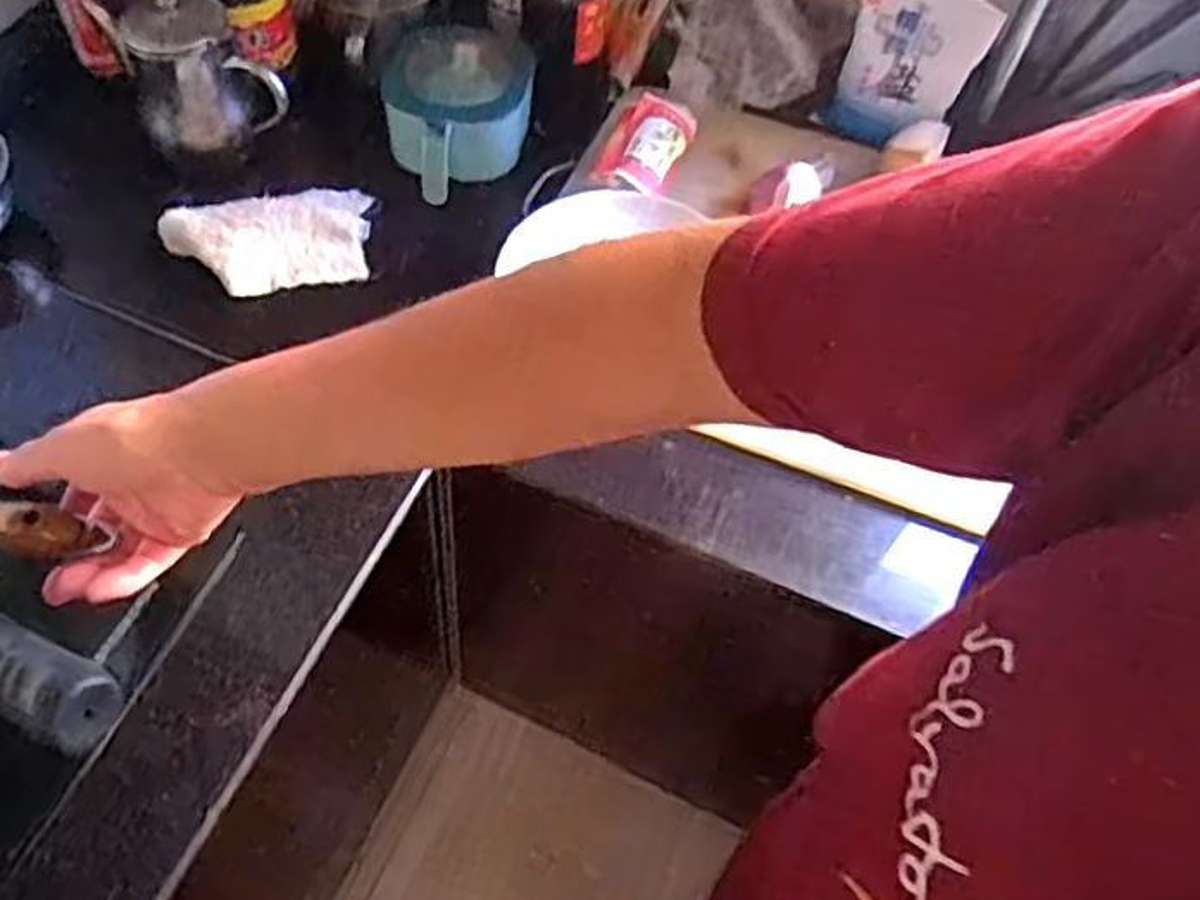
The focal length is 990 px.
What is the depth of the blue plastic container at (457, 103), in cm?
89.5
